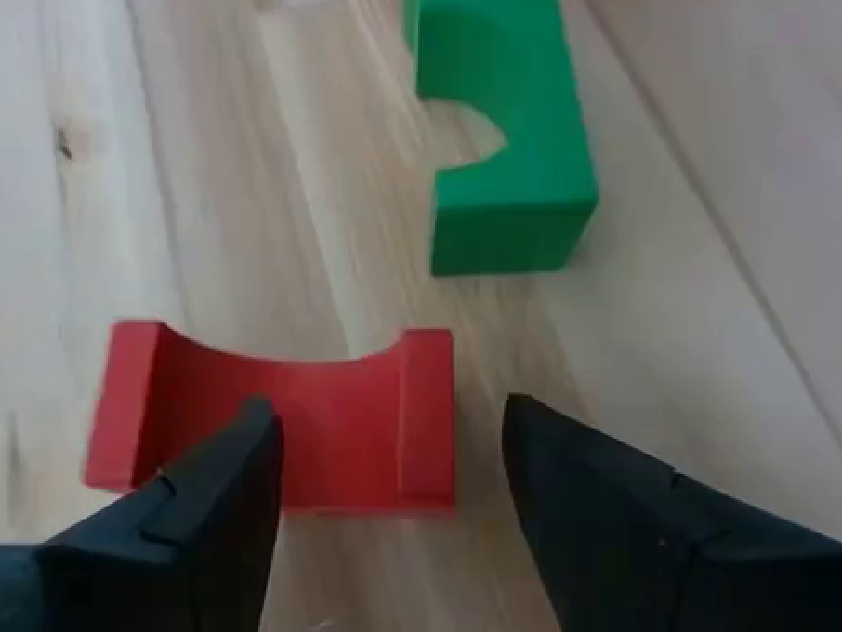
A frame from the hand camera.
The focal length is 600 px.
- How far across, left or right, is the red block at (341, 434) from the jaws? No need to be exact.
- 1 centimetre to the left
